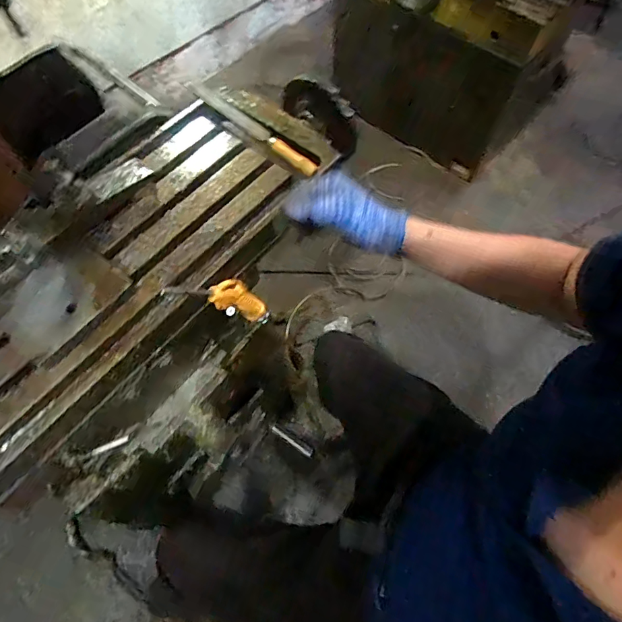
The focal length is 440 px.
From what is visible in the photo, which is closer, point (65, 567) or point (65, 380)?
point (65, 380)

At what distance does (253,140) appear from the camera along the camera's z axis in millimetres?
645

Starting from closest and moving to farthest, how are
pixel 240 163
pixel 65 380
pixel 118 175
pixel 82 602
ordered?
pixel 65 380, pixel 118 175, pixel 240 163, pixel 82 602

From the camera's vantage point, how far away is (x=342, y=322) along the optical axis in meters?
1.241

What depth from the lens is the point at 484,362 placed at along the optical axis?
1416mm

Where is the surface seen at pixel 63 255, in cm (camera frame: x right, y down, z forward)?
(-29.8, -6.7, 53.4)

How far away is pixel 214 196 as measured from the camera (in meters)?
0.595

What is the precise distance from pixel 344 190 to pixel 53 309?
350 millimetres

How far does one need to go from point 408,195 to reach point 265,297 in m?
0.798

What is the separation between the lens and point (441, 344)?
4.770 feet

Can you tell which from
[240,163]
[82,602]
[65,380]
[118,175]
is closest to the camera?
[65,380]

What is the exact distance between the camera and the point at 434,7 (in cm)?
123.4

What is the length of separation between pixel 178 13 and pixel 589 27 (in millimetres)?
1558

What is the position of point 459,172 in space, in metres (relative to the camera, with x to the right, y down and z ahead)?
(0.623, -0.579, 1.804)

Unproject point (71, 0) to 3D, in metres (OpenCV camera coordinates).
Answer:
(-0.789, -1.028, 1.456)

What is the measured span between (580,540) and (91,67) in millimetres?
851

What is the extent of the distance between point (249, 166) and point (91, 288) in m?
0.269

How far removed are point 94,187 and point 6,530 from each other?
1100 mm

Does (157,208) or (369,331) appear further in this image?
(369,331)

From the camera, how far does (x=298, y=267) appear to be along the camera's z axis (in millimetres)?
1534

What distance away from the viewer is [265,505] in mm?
1207

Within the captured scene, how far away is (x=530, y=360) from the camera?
1367 millimetres

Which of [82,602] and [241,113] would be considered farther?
[82,602]
